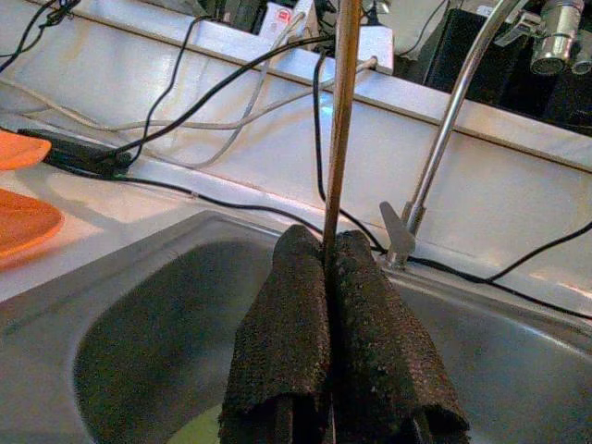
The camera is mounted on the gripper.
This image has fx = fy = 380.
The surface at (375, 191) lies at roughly 52 centimetres from the camera.
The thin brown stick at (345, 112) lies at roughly 7 centimetres from the camera.
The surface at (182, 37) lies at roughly 49 centimetres from the camera.
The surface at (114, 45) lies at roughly 51 centimetres from the camera.
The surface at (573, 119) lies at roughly 51 centimetres from the camera.
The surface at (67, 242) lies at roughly 28 centimetres from the camera.
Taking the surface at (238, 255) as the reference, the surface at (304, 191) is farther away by 12 centimetres.
